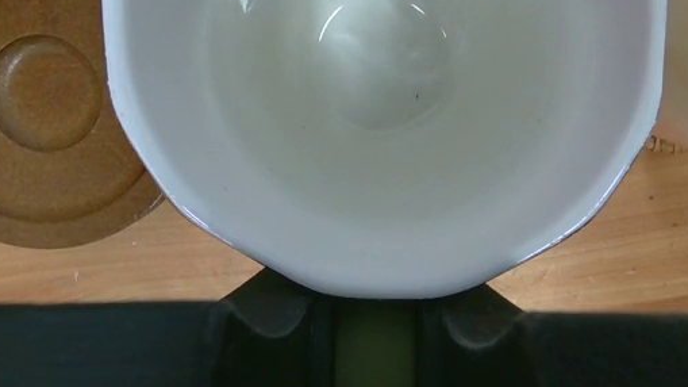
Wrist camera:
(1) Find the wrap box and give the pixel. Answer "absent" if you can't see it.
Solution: absent
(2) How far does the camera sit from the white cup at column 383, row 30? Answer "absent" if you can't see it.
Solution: The depth is 13.8 cm.
